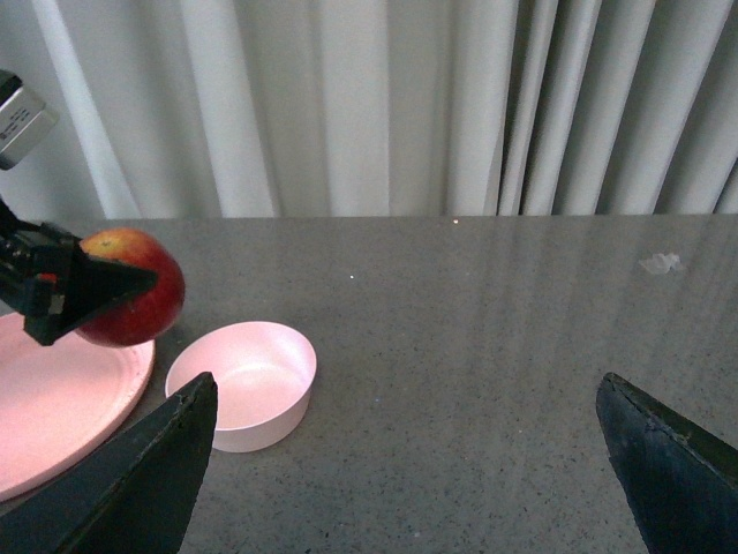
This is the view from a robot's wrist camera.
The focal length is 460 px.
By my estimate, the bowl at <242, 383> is 414mm from the camera.
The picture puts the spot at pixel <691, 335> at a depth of 474mm.
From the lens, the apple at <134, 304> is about 296mm away.
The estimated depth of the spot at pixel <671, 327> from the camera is 485mm.
